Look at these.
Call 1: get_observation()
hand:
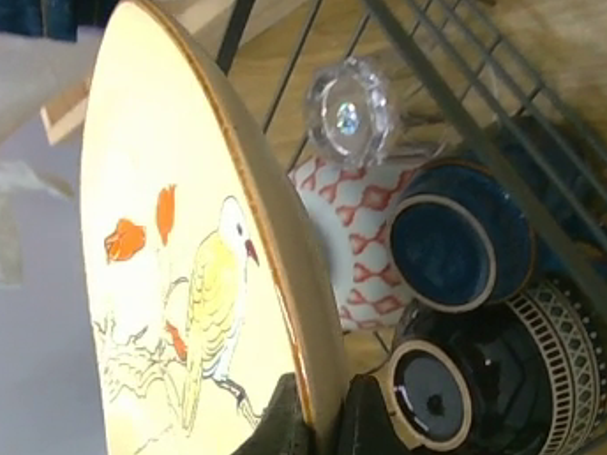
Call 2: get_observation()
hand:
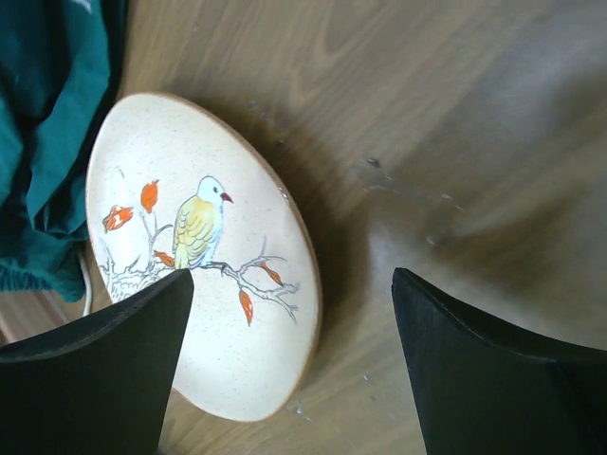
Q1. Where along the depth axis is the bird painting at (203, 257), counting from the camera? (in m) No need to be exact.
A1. 0.23m

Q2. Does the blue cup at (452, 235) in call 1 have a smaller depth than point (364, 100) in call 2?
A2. no

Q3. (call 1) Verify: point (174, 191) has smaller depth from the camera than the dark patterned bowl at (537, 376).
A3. yes

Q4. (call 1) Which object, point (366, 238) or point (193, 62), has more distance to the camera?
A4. point (366, 238)

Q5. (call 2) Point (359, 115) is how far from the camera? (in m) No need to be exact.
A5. 0.16m

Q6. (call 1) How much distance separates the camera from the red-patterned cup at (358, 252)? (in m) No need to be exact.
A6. 0.36m

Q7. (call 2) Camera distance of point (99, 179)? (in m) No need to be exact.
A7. 0.25m

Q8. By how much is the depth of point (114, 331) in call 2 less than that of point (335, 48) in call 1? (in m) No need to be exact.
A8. 0.35m

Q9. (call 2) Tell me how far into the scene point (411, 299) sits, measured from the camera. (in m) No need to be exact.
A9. 0.12m

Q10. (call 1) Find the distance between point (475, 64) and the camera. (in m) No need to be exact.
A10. 0.36m

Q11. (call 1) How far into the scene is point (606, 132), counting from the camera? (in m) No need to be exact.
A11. 0.31m

